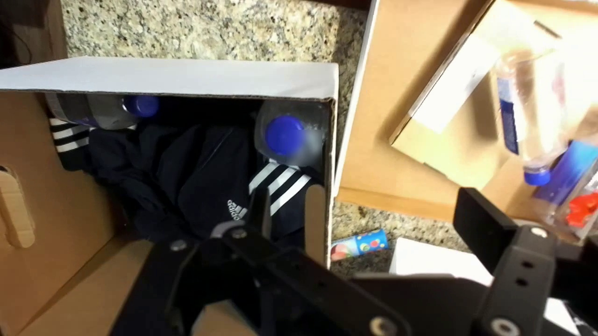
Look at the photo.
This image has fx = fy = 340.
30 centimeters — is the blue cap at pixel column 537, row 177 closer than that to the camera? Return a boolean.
False
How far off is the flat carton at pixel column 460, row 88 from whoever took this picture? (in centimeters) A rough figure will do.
48 centimeters.
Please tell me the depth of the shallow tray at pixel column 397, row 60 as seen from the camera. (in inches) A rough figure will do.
19 inches.
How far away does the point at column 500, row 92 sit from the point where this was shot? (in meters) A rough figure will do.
0.45 meters.
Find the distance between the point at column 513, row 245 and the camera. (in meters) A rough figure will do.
0.11 meters.
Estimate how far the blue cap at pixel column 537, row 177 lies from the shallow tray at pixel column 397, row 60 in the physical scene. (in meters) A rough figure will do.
0.25 meters.
